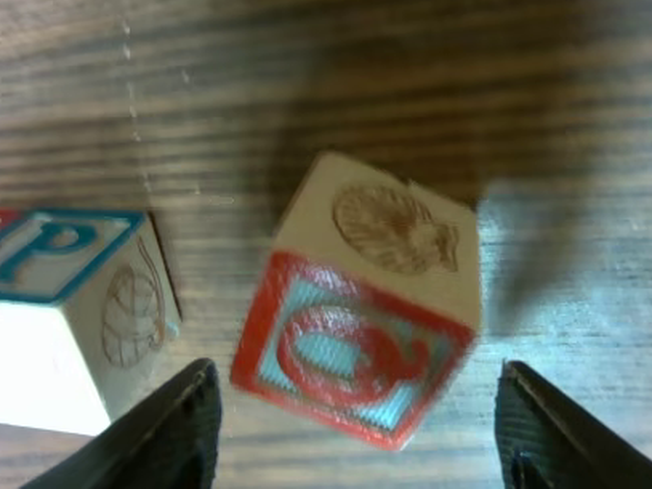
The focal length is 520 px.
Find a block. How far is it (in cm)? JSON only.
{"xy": [362, 323], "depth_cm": 7.2}
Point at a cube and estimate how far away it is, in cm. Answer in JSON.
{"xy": [13, 313], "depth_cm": 8.3}
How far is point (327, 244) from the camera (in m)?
0.074
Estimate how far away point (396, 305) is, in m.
0.071
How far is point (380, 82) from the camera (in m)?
0.084
